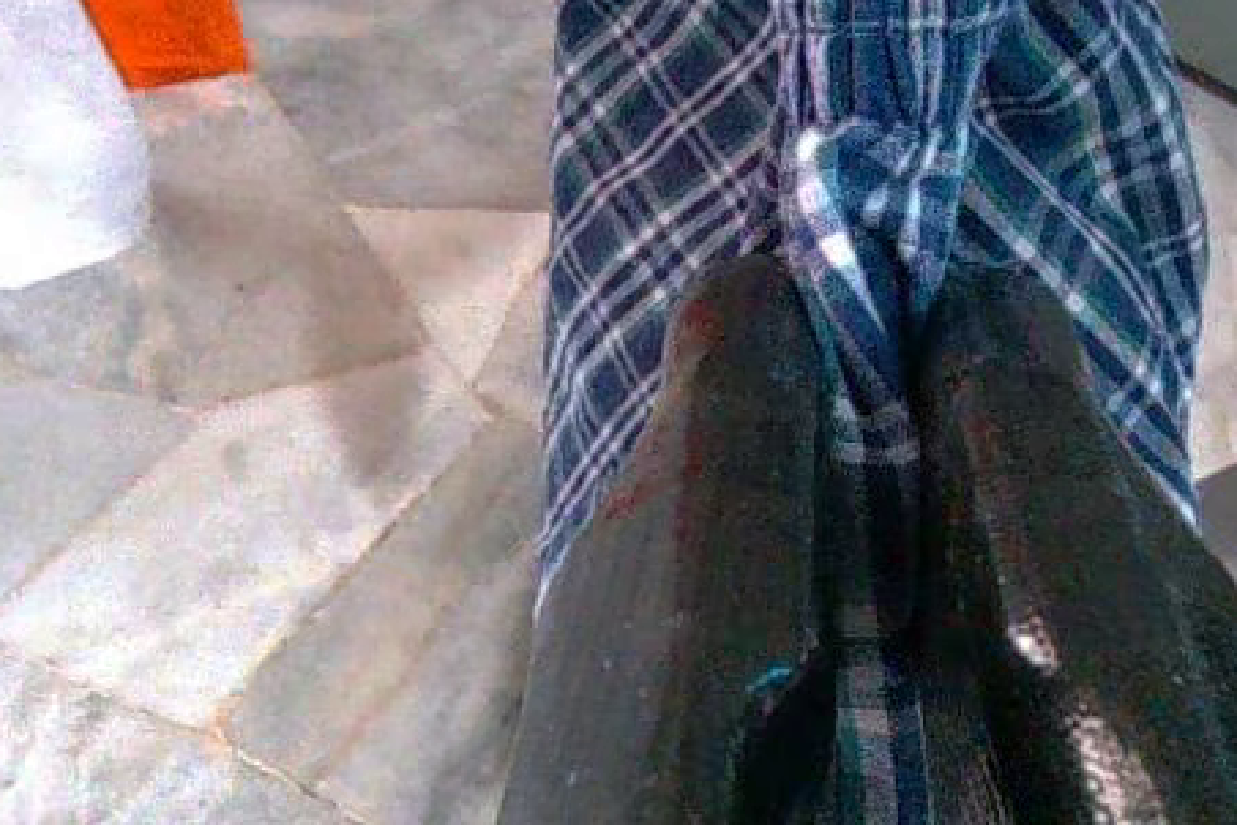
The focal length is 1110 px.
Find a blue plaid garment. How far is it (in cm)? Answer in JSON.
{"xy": [866, 50], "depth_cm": 8.7}
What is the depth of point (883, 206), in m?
0.086
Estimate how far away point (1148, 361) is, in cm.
13.4
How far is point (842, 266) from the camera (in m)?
0.084
